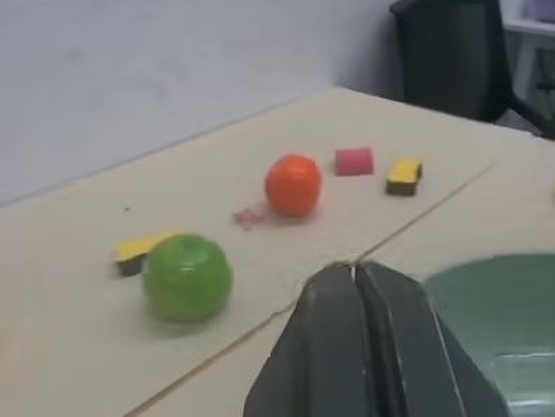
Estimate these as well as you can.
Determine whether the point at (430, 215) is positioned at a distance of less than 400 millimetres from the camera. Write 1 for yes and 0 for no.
0
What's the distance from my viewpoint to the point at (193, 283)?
402 millimetres
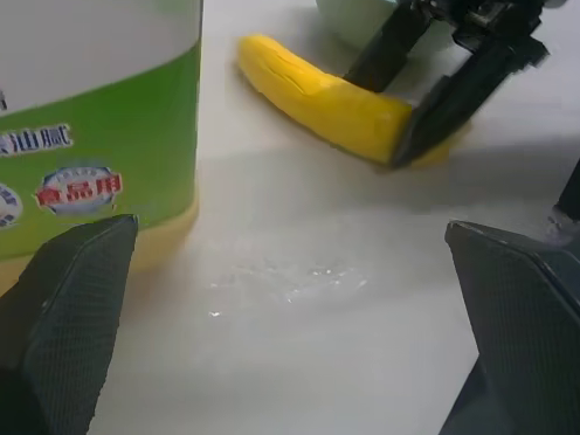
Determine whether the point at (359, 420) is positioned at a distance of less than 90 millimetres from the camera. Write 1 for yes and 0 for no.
0
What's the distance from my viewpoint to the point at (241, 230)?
227 millimetres
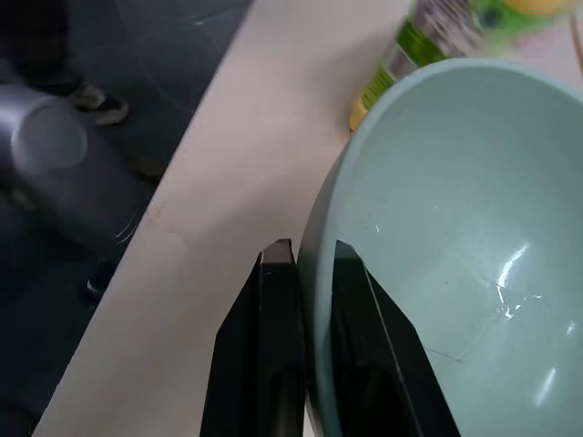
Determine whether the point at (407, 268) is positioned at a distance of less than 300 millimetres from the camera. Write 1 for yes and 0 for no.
1
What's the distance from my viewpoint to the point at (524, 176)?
136 millimetres
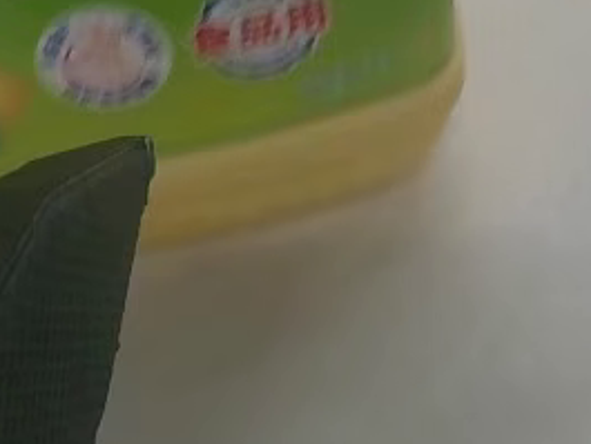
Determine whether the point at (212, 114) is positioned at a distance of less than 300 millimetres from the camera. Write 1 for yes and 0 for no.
1
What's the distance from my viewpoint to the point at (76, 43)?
142 millimetres
